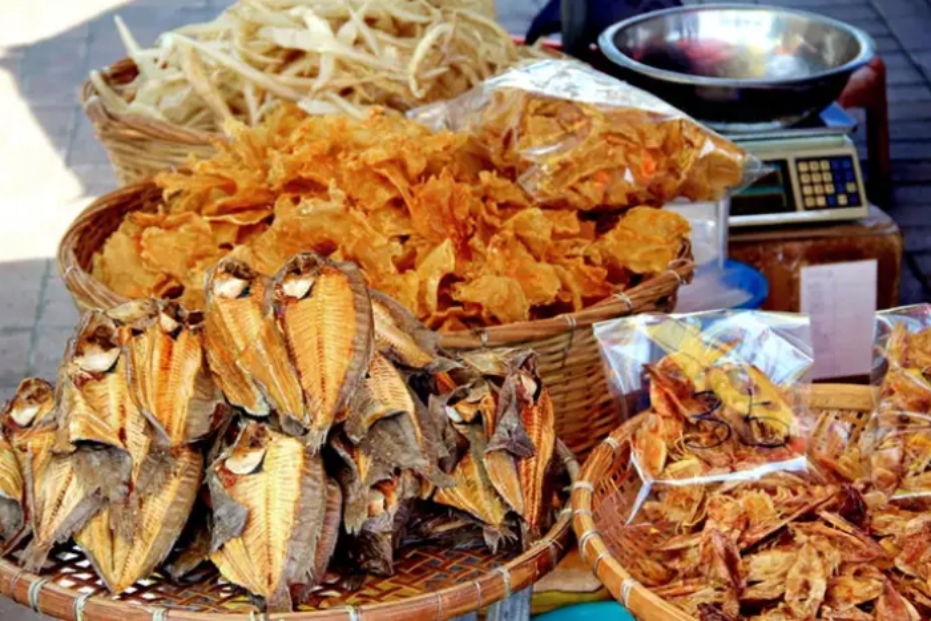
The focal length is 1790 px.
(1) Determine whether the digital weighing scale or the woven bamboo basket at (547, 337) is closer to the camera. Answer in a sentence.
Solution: Of the digital weighing scale and the woven bamboo basket at (547, 337), the camera is closer to the woven bamboo basket.
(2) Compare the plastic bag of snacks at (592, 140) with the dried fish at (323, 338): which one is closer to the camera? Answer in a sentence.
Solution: Weighing the plastic bag of snacks at (592, 140) against the dried fish at (323, 338) for camera distance, the nearer is the dried fish.
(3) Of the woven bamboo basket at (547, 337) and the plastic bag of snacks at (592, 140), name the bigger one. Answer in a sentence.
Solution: Measured along its longest side, the larger of the woven bamboo basket at (547, 337) and the plastic bag of snacks at (592, 140) is the woven bamboo basket.
